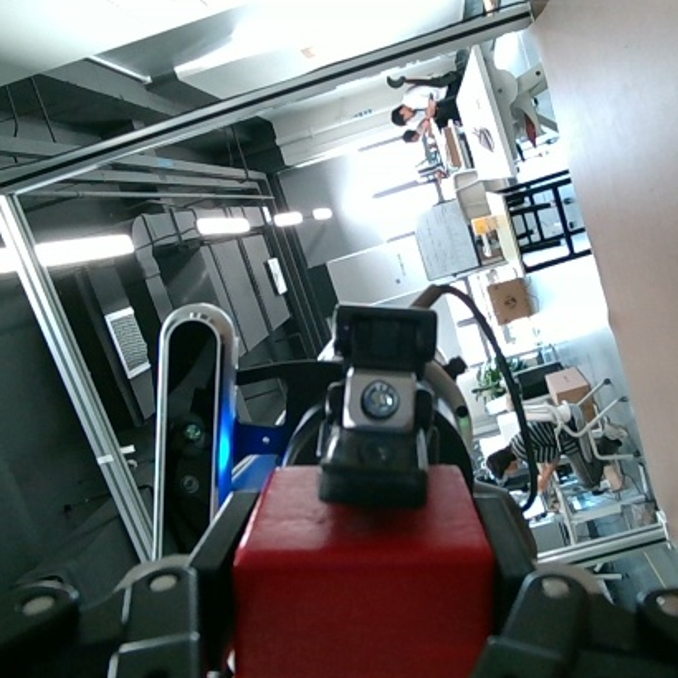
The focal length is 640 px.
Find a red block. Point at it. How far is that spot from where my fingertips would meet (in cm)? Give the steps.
Where the fingertips would meet: at (373, 528), depth ≈ 16.4 cm
Red block: at (354, 597), depth ≈ 11.9 cm
Ahead = object depth - fingertip depth = 11.9 - 16.4 = -4.5 cm
Right of the fingertips ≈ -0.1 cm
Down from the fingertips ≈ -0.3 cm
Total distance = √(ahead² + right² + down²) = √((-4.5)² + (-0.1)² + (-0.3)²) = 4.5 cm
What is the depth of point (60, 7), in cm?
261.9
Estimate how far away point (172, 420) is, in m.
0.215
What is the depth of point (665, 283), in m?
0.922
